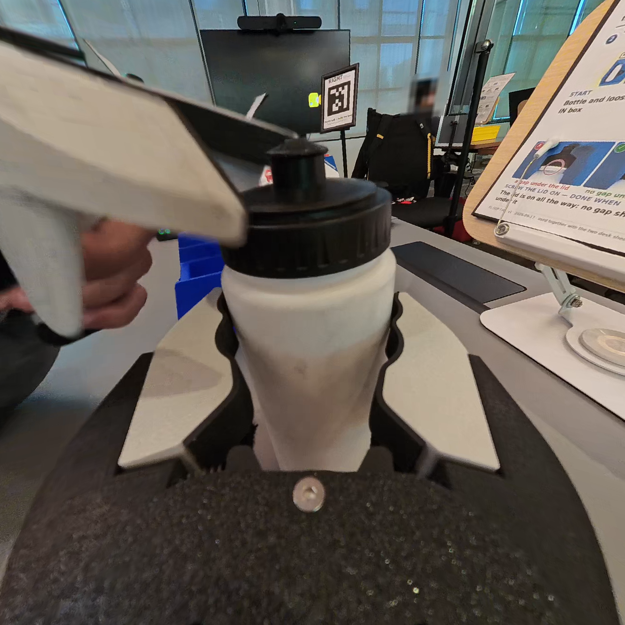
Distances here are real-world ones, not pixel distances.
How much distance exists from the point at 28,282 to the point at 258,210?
2.31 inches

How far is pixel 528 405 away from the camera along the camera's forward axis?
24.7 centimetres

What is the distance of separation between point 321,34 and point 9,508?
4326mm

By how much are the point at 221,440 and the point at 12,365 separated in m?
0.27

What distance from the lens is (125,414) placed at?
6.7cm

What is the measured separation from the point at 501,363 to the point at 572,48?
317 mm

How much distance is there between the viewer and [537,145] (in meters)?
0.26

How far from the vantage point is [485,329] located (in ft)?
1.11

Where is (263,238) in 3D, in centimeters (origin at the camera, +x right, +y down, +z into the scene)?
(-1.4, -2.1, 7.5)

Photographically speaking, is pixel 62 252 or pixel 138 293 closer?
pixel 62 252

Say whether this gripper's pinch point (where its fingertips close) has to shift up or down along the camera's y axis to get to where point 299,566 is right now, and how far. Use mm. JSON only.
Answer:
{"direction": "down", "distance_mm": 50}

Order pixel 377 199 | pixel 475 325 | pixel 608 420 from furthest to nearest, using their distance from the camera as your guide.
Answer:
1. pixel 475 325
2. pixel 608 420
3. pixel 377 199

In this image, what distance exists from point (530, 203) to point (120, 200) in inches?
13.11

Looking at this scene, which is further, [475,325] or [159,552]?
[475,325]

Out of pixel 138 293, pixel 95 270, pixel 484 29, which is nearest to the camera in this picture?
pixel 95 270

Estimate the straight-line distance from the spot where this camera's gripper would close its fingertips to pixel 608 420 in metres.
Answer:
0.29

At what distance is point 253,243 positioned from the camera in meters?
0.08

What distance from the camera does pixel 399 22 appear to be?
14.346 feet

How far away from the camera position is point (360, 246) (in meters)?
0.08

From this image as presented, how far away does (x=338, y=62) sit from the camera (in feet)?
10.31

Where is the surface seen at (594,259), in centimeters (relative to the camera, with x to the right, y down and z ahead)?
(21.0, -3.9, 19.5)

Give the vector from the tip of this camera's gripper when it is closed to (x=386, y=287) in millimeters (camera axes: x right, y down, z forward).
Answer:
(27, 2, -49)

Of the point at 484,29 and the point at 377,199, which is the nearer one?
the point at 377,199

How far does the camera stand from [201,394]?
0.07 metres

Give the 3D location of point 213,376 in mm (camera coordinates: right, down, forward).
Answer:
(-29, 19, 78)

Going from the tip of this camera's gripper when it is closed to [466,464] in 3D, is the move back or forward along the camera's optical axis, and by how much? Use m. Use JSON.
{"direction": "back", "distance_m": 0.085}
